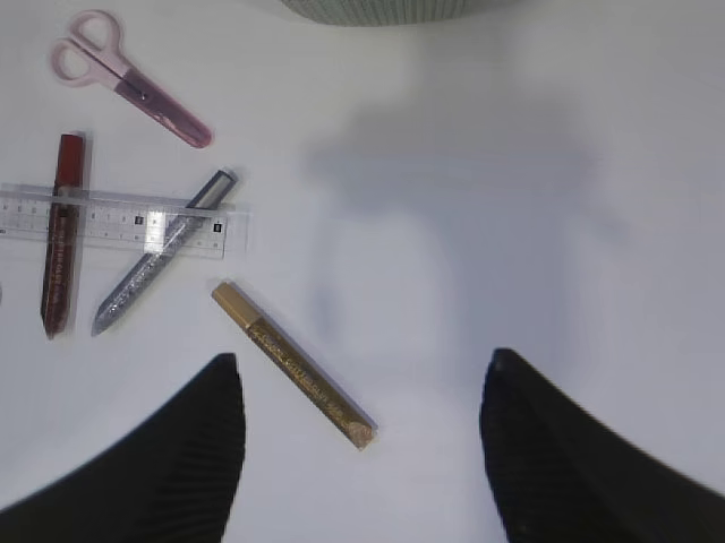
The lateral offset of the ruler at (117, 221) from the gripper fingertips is 5.7 inches left.
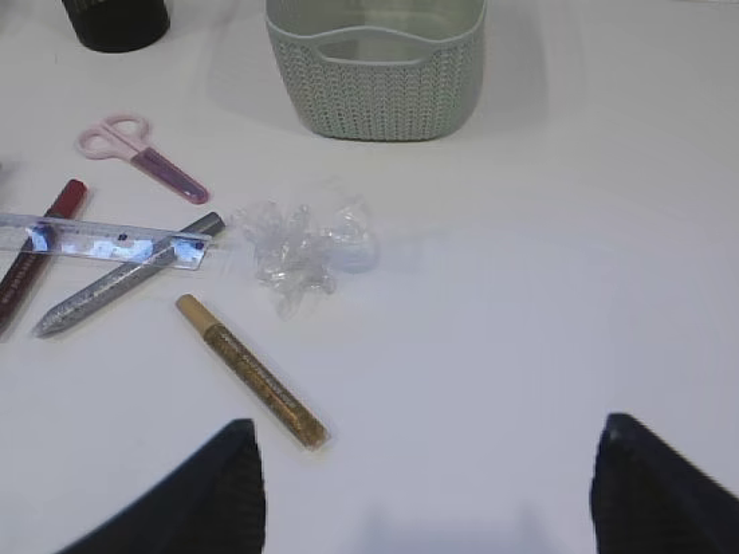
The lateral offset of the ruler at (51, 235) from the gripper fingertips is 9.3 inches left.
